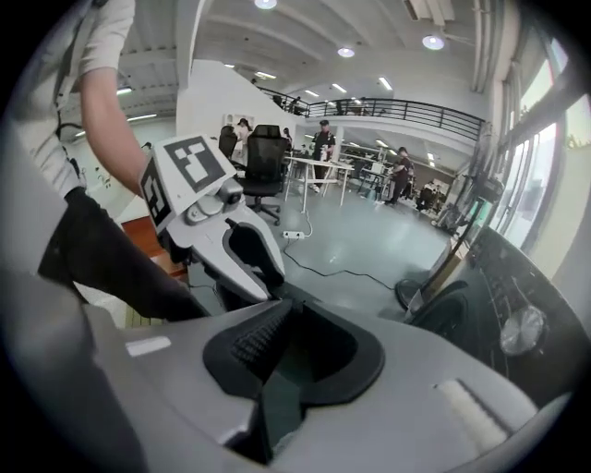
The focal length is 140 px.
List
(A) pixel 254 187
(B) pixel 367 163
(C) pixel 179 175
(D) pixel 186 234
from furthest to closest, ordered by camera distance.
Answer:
(B) pixel 367 163, (A) pixel 254 187, (D) pixel 186 234, (C) pixel 179 175

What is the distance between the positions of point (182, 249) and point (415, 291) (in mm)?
1549

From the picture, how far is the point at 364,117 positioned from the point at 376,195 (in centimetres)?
283.6

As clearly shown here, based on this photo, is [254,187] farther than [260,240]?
Yes

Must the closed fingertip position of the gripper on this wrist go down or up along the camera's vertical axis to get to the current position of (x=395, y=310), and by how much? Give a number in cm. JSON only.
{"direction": "down", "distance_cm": 54.7}

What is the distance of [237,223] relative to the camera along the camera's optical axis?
0.531 ft

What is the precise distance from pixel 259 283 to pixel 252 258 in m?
0.06

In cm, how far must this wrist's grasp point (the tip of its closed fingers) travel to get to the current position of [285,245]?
123.8

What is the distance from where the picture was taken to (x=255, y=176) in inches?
65.41

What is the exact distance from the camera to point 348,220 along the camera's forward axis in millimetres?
2068

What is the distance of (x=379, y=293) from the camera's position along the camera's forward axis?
99.6 centimetres

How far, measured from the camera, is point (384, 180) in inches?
129.67

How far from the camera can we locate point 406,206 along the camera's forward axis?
11.922 ft

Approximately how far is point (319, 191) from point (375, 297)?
247.1 centimetres

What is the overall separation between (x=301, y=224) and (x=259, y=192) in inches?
25.05

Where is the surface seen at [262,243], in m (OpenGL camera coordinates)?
(-0.046, -0.014, -0.178)

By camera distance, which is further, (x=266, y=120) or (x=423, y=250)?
(x=266, y=120)

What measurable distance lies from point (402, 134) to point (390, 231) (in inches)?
136.37

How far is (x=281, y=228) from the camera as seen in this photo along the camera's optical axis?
1.55 meters

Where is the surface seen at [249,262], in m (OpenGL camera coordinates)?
(-0.072, -0.045, -0.200)

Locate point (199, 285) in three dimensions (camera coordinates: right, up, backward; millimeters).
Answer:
(-716, -380, -853)

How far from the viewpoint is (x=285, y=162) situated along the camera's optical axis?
64.86 inches

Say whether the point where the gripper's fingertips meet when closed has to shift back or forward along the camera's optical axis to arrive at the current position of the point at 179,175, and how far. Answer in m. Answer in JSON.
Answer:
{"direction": "back", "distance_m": 0.020}

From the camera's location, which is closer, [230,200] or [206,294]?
[230,200]

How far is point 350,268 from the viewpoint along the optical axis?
3.968 ft

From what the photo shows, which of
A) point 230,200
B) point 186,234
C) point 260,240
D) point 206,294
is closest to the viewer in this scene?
point 186,234

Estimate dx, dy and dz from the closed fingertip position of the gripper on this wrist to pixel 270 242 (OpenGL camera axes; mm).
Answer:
(-30, 40, -78)
